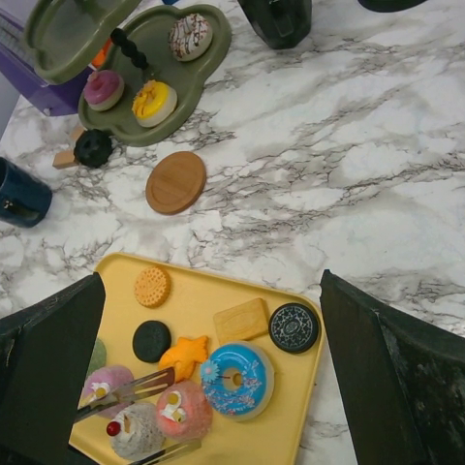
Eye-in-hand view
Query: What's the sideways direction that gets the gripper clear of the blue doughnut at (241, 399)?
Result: left
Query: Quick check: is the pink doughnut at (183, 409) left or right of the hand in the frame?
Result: left
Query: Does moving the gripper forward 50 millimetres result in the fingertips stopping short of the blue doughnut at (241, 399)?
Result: nope
